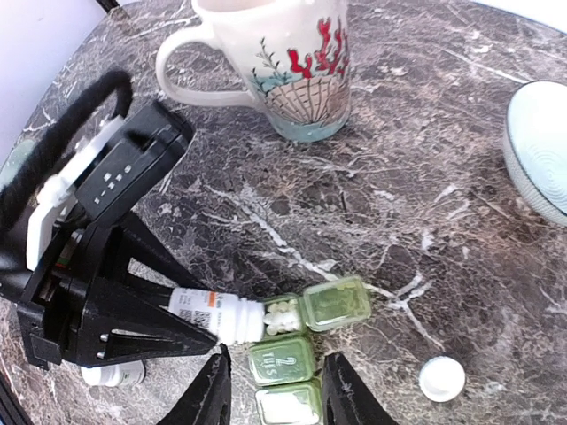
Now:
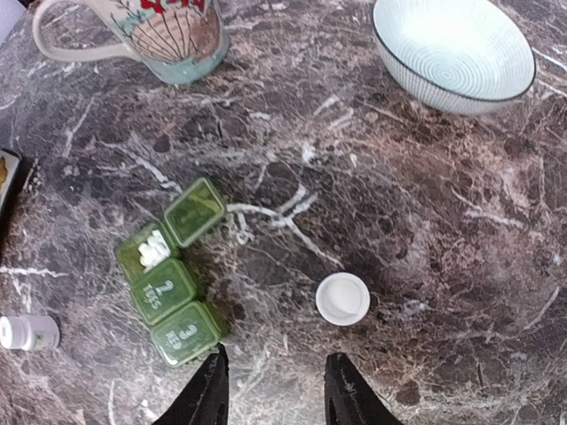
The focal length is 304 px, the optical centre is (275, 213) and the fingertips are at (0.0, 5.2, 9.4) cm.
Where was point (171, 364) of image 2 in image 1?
[268, 421]
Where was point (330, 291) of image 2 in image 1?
[433, 372]
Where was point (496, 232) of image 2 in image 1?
out of view
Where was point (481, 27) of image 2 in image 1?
out of view
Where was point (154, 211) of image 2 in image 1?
[270, 274]
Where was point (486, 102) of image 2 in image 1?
out of view
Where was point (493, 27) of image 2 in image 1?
out of view
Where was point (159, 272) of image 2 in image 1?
[284, 346]
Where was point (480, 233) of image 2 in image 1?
[555, 327]
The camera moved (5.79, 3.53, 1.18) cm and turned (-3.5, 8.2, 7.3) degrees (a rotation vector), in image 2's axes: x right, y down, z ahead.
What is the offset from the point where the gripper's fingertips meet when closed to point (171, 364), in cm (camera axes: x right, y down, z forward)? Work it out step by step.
Match in image 1: (268, 421)
Lens distortion: too large to triangulate
Depth: about 15.6 cm
Right of the camera: about -6.1 cm
Down from the camera: about 8.9 cm
Offset = (right, down, depth) - fingertips = (-6.1, 8.9, 15.6) - (0.0, 5.2, 9.4) = (-6.1, 3.7, 6.2) cm
Between the fingers? no
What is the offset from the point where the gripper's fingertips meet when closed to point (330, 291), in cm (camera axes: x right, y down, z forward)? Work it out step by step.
Match in image 1: (433, 372)
Lens distortion: too large to triangulate
Depth: about 16.7 cm
Right of the camera = (x - centre x) * depth / focal length = (330 - 275) * 16.7 / 304 = 3.0 cm
Down from the camera = (y - centre y) * depth / focal length = (291 - 213) * 16.7 / 304 = 4.3 cm
Offset = (right, down, depth) - fingertips = (3.0, 4.3, 16.7) - (0.0, 5.2, 9.4) = (3.0, -0.9, 7.3) cm
Between the fingers? no
